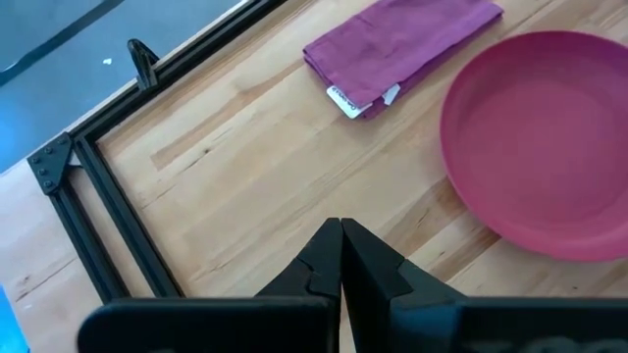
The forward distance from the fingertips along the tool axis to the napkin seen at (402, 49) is 0.333 meters.
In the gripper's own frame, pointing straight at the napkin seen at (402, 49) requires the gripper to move up.
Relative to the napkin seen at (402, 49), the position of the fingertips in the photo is lower.
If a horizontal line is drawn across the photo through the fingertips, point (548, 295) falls below it.
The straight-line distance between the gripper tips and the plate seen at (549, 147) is 0.353 meters.
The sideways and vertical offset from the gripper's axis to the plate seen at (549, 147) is 0.250 meters to the right and 0.031 meters down.
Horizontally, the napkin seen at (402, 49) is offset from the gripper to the right.
